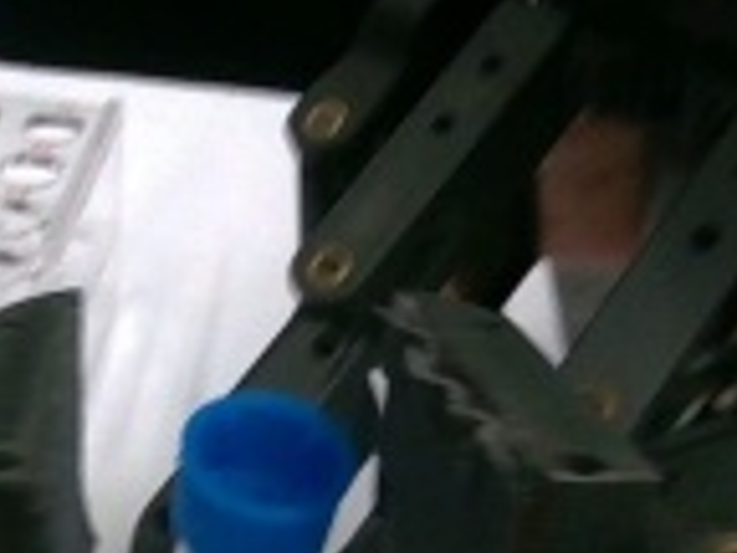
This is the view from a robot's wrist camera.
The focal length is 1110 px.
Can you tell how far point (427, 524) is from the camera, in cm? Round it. 9 cm
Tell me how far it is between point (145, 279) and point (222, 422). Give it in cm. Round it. 26 cm
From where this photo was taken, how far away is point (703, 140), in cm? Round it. 15 cm
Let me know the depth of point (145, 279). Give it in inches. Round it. 14 in
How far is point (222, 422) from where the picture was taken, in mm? 112 mm
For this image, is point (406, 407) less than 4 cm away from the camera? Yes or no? no
